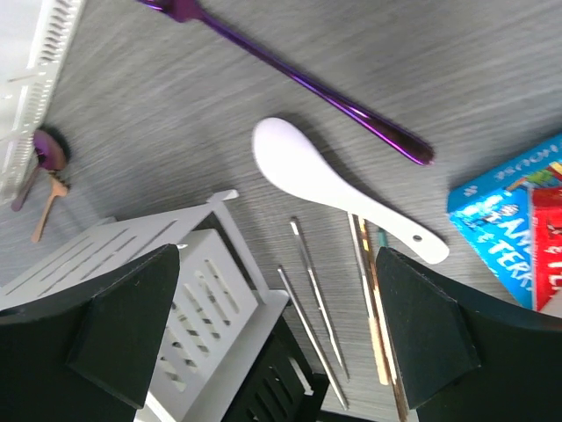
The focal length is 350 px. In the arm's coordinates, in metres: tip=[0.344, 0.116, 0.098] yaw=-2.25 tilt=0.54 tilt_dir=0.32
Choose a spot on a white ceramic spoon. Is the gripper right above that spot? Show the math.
White ceramic spoon: pixel (290, 162)
Where the gripper would land: (331, 183)
Gap right in the image: about -0.025 m
Gap up in the image: about 0.010 m
Image right, in the arm's axes = (cos(yaw), sin(yaw)) = (cos(-2.25), sin(-2.25)) = (-0.628, -0.778)
Image up, in the arm's axes = (-sin(yaw), cos(yaw)) = (0.778, -0.628)
Move = gap right * image right + gap up * image up = -0.025 * (-0.628, -0.778) + 0.010 * (0.778, -0.628) = (0.023, 0.013) m
New position = tip + move = (0.344, 0.116) + (0.023, 0.013) = (0.367, 0.129) m
Distance to move = sqrt(0.023^2 + 0.013^2) = 0.026 m
Lined up (within 0.02 m)? 0.026 >= 0.02, so no
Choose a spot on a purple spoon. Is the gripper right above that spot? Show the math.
Purple spoon: pixel (367, 119)
Where the gripper would land: (331, 183)
Gap right in the image: about 0.013 m
Gap up in the image: about 0.038 m
Image right, in the arm's axes = (cos(yaw), sin(yaw)) = (cos(-2.25), sin(-2.25)) = (-0.628, -0.778)
Image up, in the arm's axes = (-sin(yaw), cos(yaw)) = (0.778, -0.628)
Move = gap right * image right + gap up * image up = 0.013 * (-0.628, -0.778) + 0.038 * (0.778, -0.628) = (0.021, -0.034) m
New position = tip + move = (0.344, 0.116) + (0.021, -0.034) = (0.365, 0.082) m
Distance to move = sqrt(0.021^2 + (-0.034)^2) = 0.040 m
Lined up (within 0.02 m)? 0.040 >= 0.02, so no
